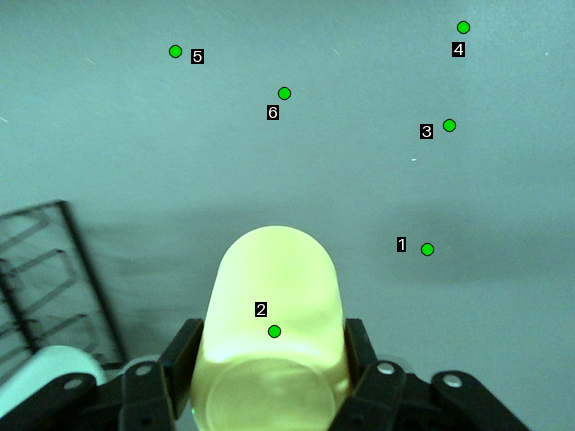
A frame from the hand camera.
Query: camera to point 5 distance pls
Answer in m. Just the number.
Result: 0.336
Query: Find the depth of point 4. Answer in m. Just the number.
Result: 0.299
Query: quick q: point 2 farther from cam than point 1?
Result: No.
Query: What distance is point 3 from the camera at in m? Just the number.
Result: 0.323
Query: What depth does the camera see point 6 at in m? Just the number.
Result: 0.334
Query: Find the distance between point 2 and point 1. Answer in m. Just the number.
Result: 0.289
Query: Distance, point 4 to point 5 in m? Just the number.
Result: 0.264
